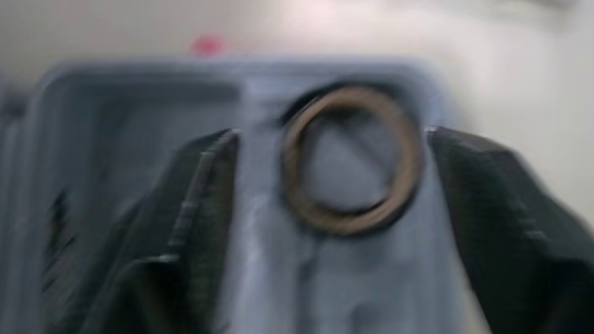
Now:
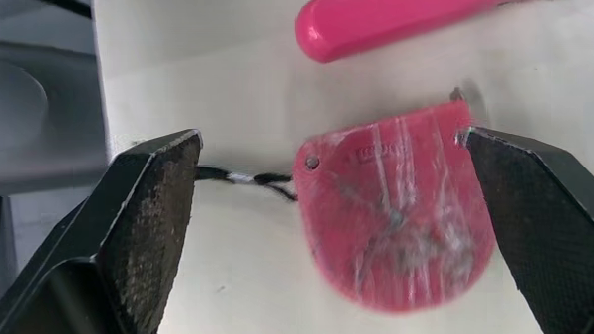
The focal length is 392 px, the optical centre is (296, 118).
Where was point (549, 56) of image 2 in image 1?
out of view
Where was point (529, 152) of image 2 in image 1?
on the gripper
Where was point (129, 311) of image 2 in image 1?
on the gripper
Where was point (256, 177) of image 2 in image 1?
out of view
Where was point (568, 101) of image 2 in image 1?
out of view
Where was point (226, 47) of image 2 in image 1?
out of view
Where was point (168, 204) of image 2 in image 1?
on the gripper
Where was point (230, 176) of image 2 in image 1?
out of view
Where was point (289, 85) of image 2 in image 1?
out of view
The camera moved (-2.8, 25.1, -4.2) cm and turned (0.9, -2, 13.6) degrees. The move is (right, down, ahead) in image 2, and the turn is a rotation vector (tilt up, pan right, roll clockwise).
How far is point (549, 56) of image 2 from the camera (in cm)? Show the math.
Match in image 1: out of view, so can't triangulate
Estimated depth ~ 13.7 cm
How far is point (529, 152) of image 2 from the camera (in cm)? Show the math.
Match in image 1: it moves with the camera, so can't triangulate
Estimated depth ~ 7.4 cm
